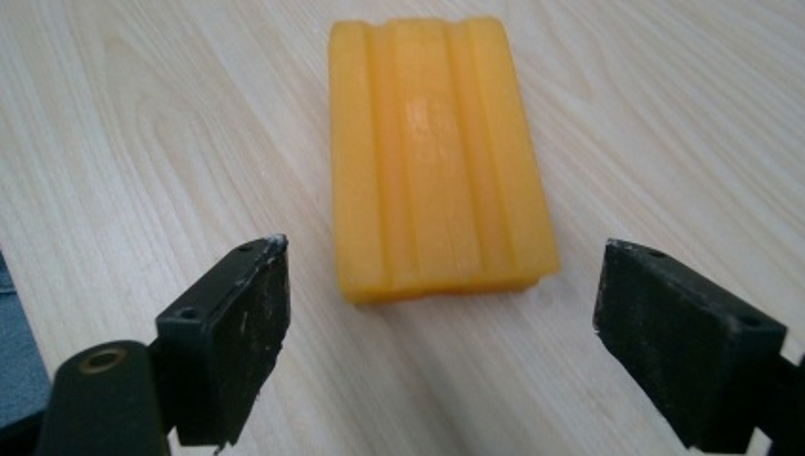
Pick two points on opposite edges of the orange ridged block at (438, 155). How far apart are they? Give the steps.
Physical span: about 7.0 cm
Endpoints: (331, 164), (531, 148)
Span in pixels = sqrt((531 - 331)^2 + (164 - 148)^2) = 201 px
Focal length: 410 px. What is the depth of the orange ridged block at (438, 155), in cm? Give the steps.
Distance from the camera = focal length * physical span / span in pixels = 410 * 7.0 / 201 = 14.3 cm
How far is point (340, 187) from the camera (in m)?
0.137
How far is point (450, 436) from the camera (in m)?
0.142
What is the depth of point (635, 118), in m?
0.189
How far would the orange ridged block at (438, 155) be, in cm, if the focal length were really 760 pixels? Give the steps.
Distance from the camera = focal length * physical span / span in pixels = 760 * 7.0 / 201 = 26.5 cm
